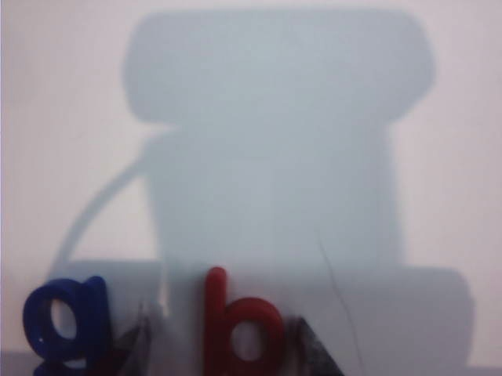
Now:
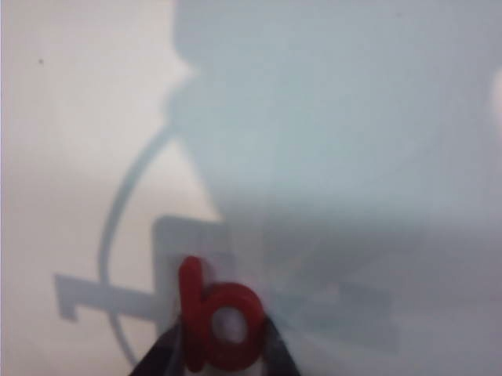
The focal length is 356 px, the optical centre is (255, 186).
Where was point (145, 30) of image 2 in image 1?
out of view
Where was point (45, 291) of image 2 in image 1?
out of view
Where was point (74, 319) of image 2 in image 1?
out of view
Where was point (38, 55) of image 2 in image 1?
out of view
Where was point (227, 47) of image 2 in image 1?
out of view
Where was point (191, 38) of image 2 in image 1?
out of view
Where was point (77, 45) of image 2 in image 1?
out of view
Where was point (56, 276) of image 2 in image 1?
out of view
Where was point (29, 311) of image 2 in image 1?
out of view
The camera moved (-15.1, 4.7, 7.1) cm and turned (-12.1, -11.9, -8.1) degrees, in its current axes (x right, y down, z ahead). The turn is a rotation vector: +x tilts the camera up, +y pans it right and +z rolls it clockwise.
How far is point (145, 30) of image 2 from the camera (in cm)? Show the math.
Same point in image 1: out of view, so can't triangulate
Depth by eye ≈ 9.1 cm
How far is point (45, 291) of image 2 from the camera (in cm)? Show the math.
Same point in image 1: out of view, so can't triangulate
Depth by eye ≈ 12.7 cm
